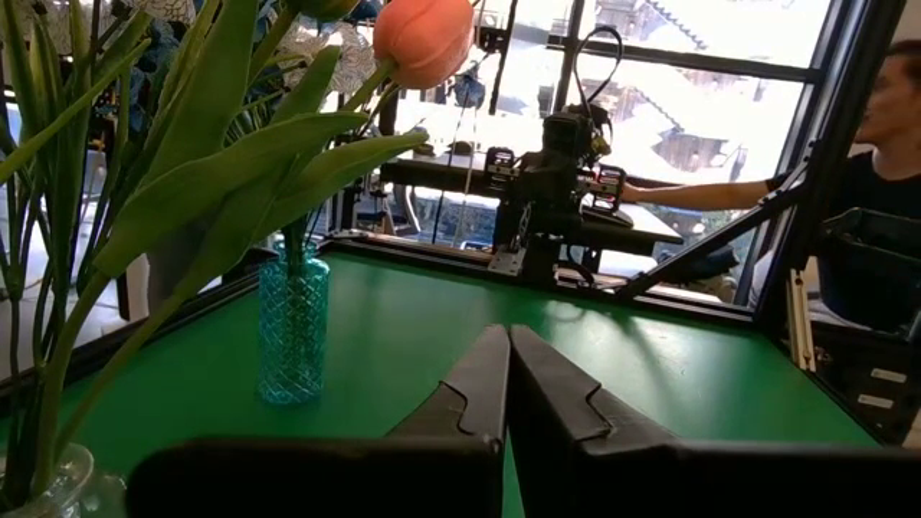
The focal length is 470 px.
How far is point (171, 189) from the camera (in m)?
0.165
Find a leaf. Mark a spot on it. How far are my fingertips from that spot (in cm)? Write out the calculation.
Where the fingertips would meet: pixel (508, 346), depth ≈ 11.0 cm
Leaf: pixel (187, 192), depth ≈ 16.6 cm
Forward = object depth - fingertip depth = 16.6 - 11.0 = 5.6 cm
Right of the fingertips ≈ -10.9 cm
Down from the fingertips ≈ -4.5 cm
Straight-line distance = √(forward² + right² + down²) = √(5.6² + (-10.9)² + (-4.5)²) = 13.1 cm
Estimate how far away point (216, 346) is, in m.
0.478
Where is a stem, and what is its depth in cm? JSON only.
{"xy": [55, 373], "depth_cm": 16.2}
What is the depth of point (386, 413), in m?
0.409
